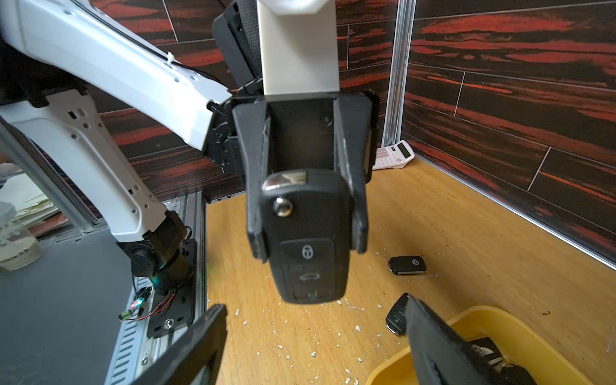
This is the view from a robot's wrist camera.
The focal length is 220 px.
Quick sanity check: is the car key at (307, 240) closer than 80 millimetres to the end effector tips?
yes
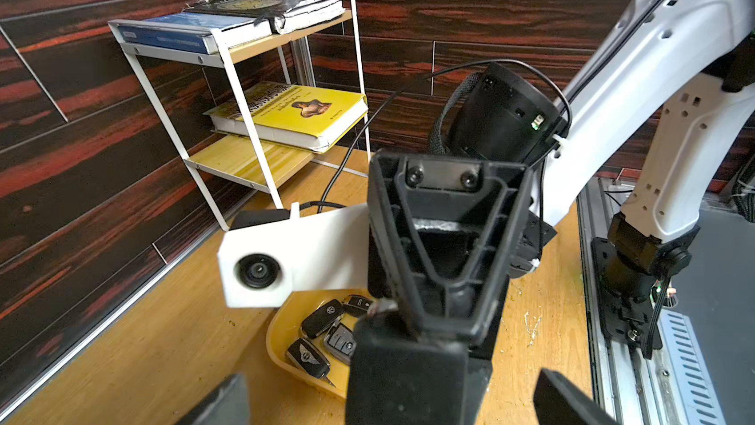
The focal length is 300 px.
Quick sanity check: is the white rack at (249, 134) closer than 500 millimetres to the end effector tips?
yes
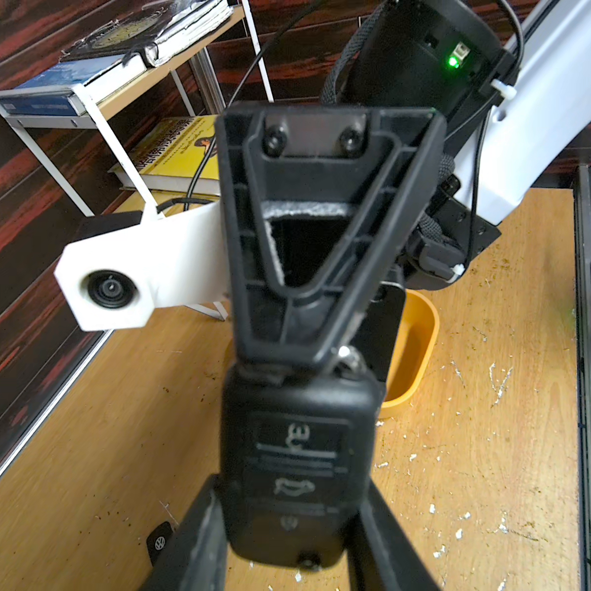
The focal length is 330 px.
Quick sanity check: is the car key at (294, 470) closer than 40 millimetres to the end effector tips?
yes
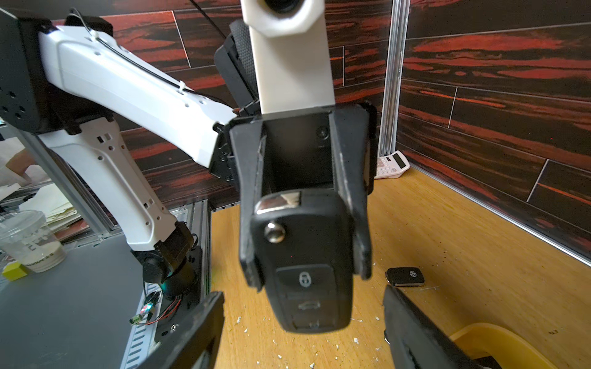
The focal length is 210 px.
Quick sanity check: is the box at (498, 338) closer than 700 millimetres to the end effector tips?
yes
